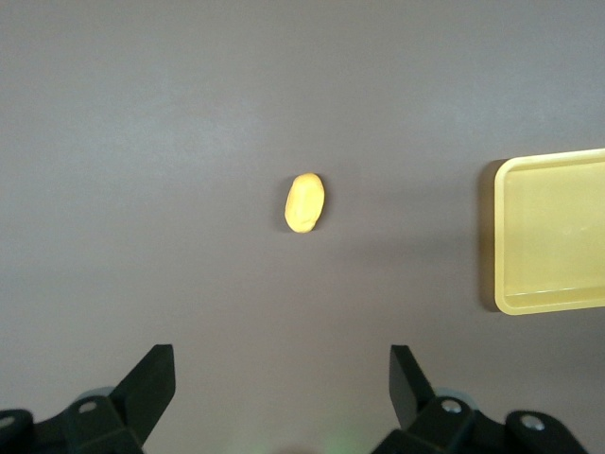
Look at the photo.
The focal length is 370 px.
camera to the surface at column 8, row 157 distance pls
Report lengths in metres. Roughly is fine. 0.59 m.
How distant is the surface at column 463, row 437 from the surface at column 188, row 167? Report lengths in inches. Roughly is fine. 23 in.
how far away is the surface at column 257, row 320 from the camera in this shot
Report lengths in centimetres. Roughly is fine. 64 cm.
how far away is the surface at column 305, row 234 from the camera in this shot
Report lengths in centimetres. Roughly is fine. 61 cm.
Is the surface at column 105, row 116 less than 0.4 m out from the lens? No.
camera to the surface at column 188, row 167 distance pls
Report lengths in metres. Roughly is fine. 0.59 m.
